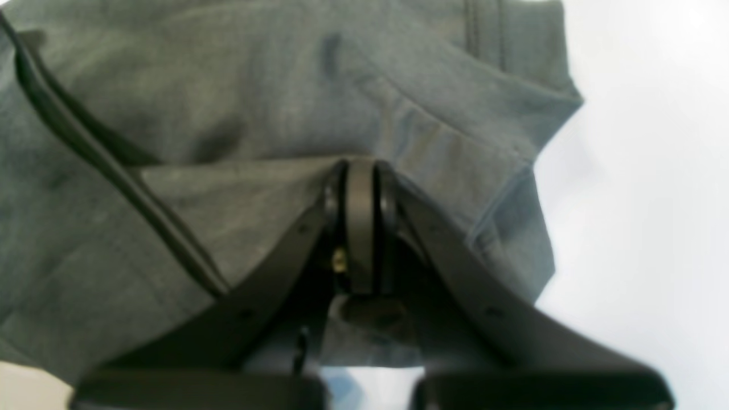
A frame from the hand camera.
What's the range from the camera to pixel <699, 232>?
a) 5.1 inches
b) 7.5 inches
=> a
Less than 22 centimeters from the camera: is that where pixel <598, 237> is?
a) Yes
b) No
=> a
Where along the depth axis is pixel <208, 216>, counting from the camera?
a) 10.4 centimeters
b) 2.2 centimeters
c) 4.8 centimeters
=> a
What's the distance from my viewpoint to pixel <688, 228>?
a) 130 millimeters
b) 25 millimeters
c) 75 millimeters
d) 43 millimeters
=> a
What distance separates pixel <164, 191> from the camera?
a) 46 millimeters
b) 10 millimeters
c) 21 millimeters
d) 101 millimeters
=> d
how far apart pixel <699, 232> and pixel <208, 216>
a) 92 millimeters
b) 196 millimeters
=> b
